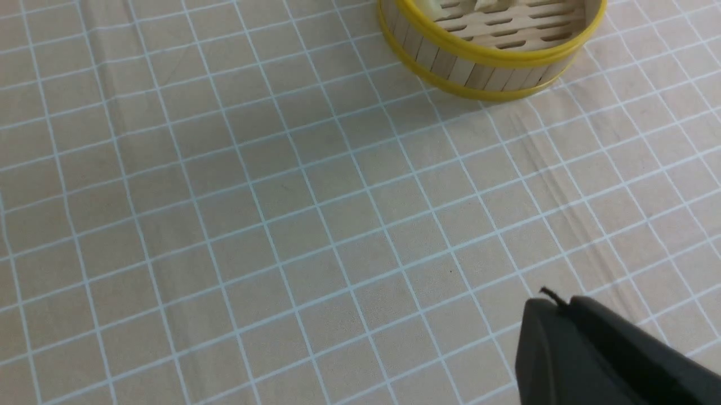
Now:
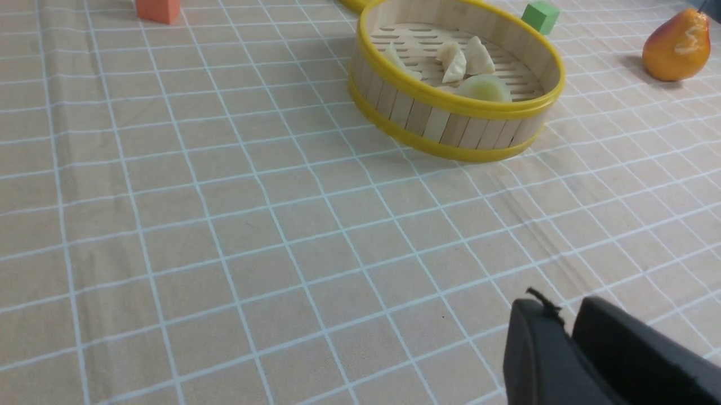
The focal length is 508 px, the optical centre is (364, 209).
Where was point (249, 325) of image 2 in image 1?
[288, 284]
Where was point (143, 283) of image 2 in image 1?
[203, 249]
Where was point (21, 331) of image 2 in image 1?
[114, 295]
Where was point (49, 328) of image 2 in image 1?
[135, 292]
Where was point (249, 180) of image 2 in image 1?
[282, 139]
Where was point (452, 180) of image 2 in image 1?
[474, 126]
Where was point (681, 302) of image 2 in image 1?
[675, 248]
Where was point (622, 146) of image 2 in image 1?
[662, 68]
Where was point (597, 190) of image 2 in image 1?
[621, 127]
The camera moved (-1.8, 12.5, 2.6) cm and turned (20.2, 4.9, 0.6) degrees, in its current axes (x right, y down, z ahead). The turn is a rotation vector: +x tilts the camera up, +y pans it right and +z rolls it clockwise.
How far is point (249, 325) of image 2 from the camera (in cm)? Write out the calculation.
Match in image 1: (288, 284)
Lens distortion: small
With the camera's turn undone = (288, 284) rotated by (-20.2, -4.9, -0.6) degrees = (232, 491)
Shift in y = 491 - 325 = 166 px
Pixels from centre = 491 - 209 = 282 px
Depth = (focal length * move down - pixels from centre * move ahead) / shift = (508 * 12.5 - 282 * 2.6) / 166 = (6350 - 733.2) / 166 = 5616.8 / 166 = 33.8 cm
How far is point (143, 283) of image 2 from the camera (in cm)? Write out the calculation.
Match in image 1: (203, 249)
Lens distortion: small
With the camera's turn undone = (203, 249) rotated by (-20.2, -4.9, -0.6) degrees = (136, 450)
Shift in y = 450 - 283 = 167 px
Pixels from centre = 450 - 209 = 241 px
Depth = (focal length * move down - pixels from centre * move ahead) / shift = (508 * 12.5 - 241 * 2.6) / 167 = (6350 - 626.6) / 167 = 5723.4 / 167 = 34.3 cm
